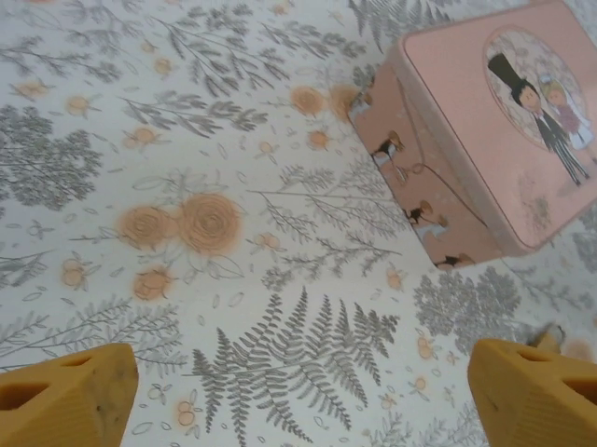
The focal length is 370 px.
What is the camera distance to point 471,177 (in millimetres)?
247

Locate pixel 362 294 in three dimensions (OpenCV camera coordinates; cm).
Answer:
(5.3, 5.5, 28.7)

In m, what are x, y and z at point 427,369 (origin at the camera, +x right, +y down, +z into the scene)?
(0.105, 0.115, 0.288)

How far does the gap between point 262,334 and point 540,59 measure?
0.327 metres

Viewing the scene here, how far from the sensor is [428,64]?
0.857 feet

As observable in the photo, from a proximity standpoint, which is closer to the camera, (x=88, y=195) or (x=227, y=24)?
(x=88, y=195)

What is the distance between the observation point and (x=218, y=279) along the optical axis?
0.826 ft

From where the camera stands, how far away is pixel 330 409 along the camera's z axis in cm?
25.3

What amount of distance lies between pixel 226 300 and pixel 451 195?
17.9 cm

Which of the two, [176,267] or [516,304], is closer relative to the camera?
[176,267]

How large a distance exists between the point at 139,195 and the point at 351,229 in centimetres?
16.2

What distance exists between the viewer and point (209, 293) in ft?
0.810

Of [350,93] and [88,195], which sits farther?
[350,93]

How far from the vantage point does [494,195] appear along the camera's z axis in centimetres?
24.6

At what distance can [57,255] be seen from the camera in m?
0.222

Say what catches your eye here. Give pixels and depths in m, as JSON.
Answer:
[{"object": "pink box", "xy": [494, 139], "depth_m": 0.263}]

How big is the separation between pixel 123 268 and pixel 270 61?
212 mm

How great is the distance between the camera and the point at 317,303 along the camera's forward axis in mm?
272
